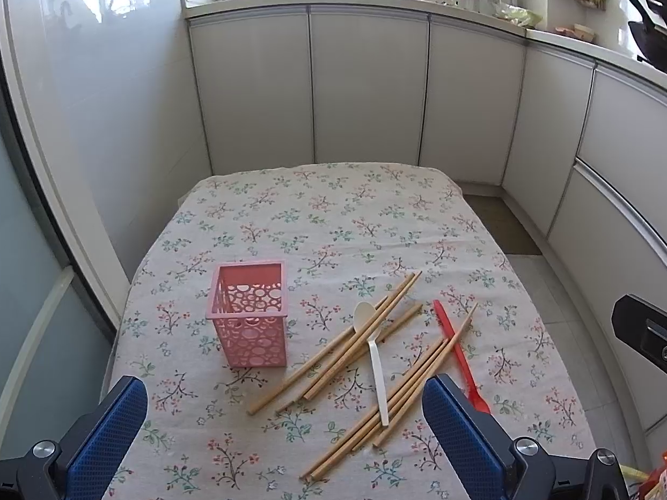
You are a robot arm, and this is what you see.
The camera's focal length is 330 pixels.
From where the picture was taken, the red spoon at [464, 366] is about 347 millimetres away.
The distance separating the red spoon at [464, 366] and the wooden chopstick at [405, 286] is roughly 135 millimetres.
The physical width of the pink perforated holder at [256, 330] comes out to 76 millimetres.
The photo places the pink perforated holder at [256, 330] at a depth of 327 millimetres.
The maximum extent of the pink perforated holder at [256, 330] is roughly 120 millimetres.
